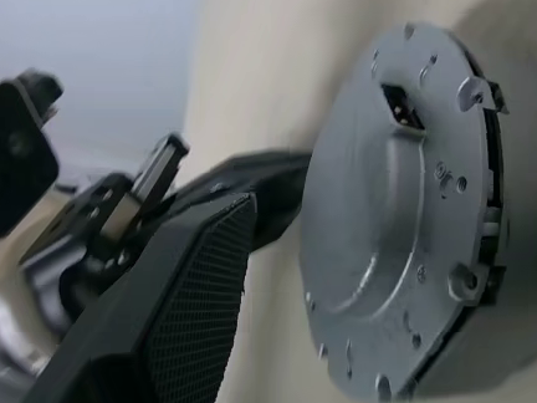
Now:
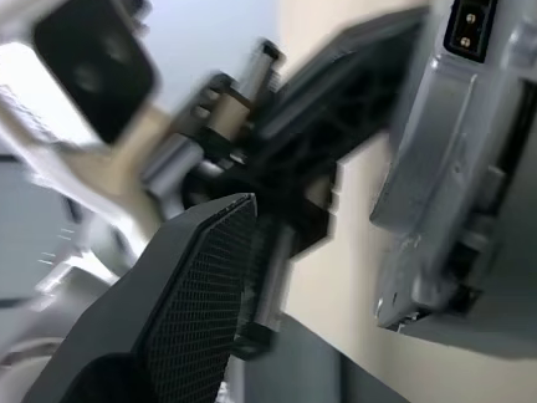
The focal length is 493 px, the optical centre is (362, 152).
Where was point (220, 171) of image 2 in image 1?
[107, 271]
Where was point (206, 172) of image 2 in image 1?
[93, 272]
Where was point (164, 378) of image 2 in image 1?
on the gripper
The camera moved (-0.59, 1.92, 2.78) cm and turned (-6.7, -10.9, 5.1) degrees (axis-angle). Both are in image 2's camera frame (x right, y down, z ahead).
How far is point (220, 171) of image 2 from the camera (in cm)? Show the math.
In image 1: (107, 271)
Lens distortion: small
Without the rotation = (107, 271) rotated by (6.7, 10.9, -5.1) degrees = (228, 221)
Shift in y = 221 - 171 = 50 px
Pixels from centre = 221 - 152 = 69 px
Depth = (focal length * move down - pixels from centre * move ahead) / shift = (493 * 1.92 - 69 * 2.78) / 50 = (946.56 - 191.82) / 50 = 754.74 / 50 = 15.1 cm
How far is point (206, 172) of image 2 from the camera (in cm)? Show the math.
In image 1: (93, 272)
Lens distortion: small
Without the rotation = (93, 272) rotated by (6.7, 10.9, -5.1) degrees = (217, 223)
Shift in y = 223 - 172 = 51 px
Pixels from centre = 223 - 152 = 71 px
Depth = (focal length * move down - pixels from centre * move ahead) / shift = (493 * 1.92 - 71 * 2.78) / 51 = (946.56 - 197.38) / 51 = 749.18 / 51 = 14.7 cm
